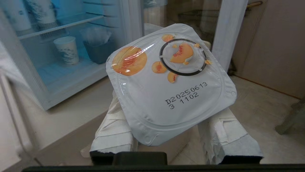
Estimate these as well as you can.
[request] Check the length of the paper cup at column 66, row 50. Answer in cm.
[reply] roughly 10.0 centimetres
